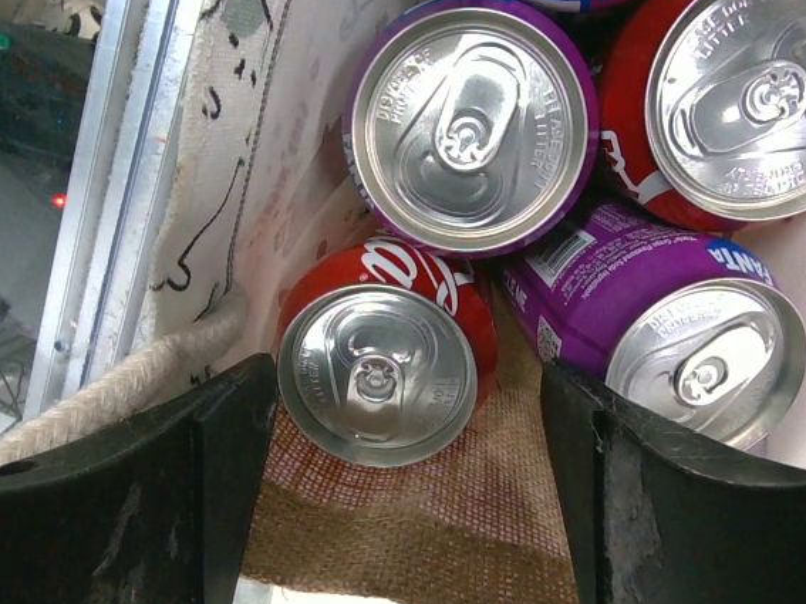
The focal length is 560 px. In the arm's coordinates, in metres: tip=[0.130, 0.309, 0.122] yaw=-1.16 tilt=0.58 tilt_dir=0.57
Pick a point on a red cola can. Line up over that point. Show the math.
Red cola can: at (381, 360)
Spot straight below the gripper: (419, 361)
Error right in the image ≈ -0.008 m
Error up in the image ≈ 0.008 m
Image right, in the arm's axes = (cos(yaw), sin(yaw)) = (cos(-1.16), sin(-1.16)) = (0.399, -0.917)
Image up, in the arm's axes = (-sin(yaw), cos(yaw)) = (0.917, 0.399)
Move = error right * image right + error up * image up = -0.008 * (0.399, -0.917) + 0.008 * (0.917, 0.399) = (0.004, 0.011) m
New position = tip + move = (0.130, 0.309) + (0.004, 0.011) = (0.134, 0.320) m
Length of the move = sqrt(0.004^2 + 0.011^2) = 0.012 m
Lined up to begin with (within 0.02 m)? 0.012 < 0.02, so yes
